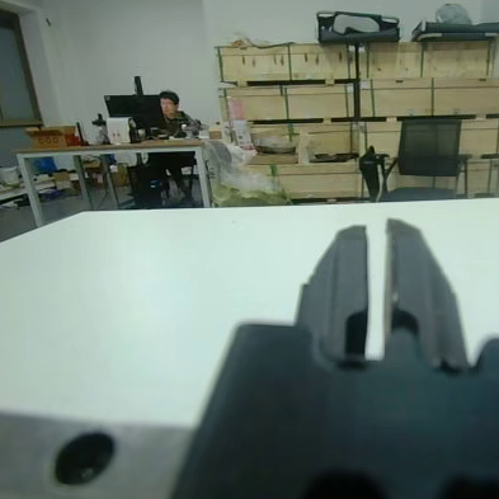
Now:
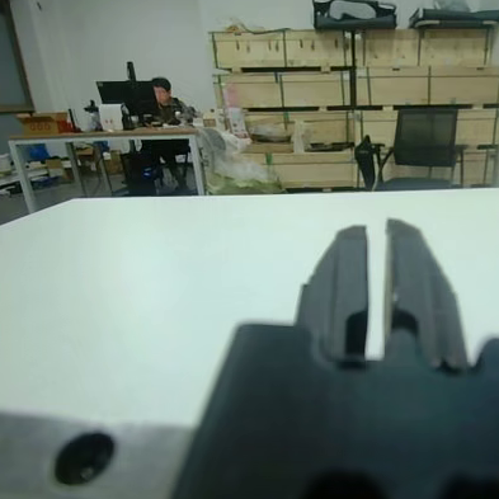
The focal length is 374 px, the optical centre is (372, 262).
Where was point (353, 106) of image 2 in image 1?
[357, 117]
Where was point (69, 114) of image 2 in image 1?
[77, 128]
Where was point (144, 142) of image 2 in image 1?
[150, 155]
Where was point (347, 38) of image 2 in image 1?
[350, 52]
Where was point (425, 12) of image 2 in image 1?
[428, 25]
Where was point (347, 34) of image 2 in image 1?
[350, 48]
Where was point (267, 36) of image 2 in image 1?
[272, 50]
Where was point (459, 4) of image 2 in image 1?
[461, 17]
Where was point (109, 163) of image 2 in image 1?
[116, 175]
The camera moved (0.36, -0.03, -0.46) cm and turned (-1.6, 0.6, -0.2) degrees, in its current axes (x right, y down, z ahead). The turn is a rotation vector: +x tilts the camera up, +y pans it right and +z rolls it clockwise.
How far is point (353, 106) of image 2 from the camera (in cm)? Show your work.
Match in image 1: (357, 117)
Lens distortion: small
Corrected for the turn = (357, 117) rotated by (1.6, -0.6, 0.2) degrees = (353, 105)
Disparity in y = 105 - 106 = -1 px, too small to triangulate
Estimated depth ≈ 240.4 cm
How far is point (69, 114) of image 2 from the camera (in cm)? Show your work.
Match in image 1: (77, 128)
Lens distortion: small
Corrected for the turn = (77, 128) rotated by (1.6, -0.6, 0.2) degrees = (68, 114)
Disparity in x = 68 - 69 = -1 px, too small to triangulate
Estimated depth ≈ 259.1 cm
